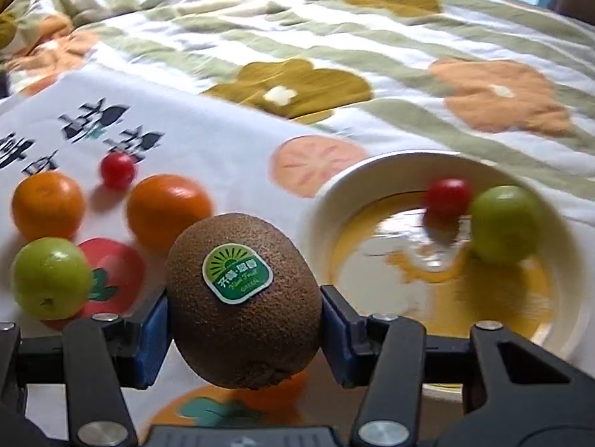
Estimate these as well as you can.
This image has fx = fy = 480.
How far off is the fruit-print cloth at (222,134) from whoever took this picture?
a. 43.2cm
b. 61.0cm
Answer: a. 43.2cm
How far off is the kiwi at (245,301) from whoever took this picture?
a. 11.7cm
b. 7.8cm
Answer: a. 11.7cm
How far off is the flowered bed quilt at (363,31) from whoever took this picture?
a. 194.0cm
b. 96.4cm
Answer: b. 96.4cm
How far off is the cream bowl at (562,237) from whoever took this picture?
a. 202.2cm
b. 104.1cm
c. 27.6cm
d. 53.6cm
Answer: c. 27.6cm
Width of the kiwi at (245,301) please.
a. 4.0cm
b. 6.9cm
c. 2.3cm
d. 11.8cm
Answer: a. 4.0cm
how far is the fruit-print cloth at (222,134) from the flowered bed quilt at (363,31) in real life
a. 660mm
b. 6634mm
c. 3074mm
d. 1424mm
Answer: a. 660mm
